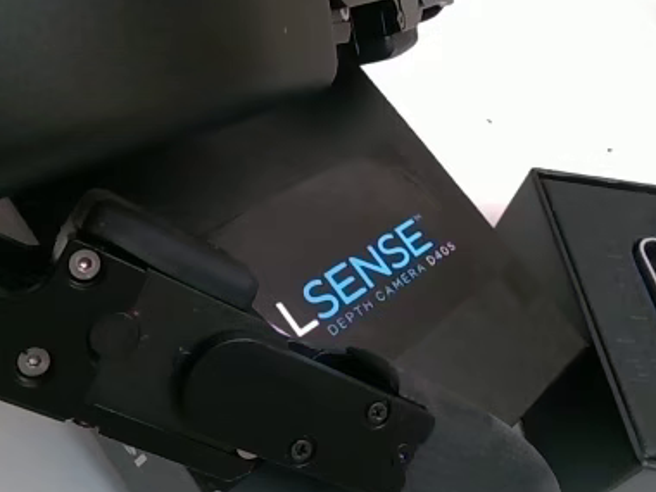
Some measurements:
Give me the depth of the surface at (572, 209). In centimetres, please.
17.7

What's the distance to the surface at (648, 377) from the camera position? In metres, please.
0.153

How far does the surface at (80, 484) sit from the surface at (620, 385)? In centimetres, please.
12.2

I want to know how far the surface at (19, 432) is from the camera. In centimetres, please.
15.4

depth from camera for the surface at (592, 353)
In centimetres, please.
15.4

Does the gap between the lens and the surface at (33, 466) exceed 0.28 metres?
No.

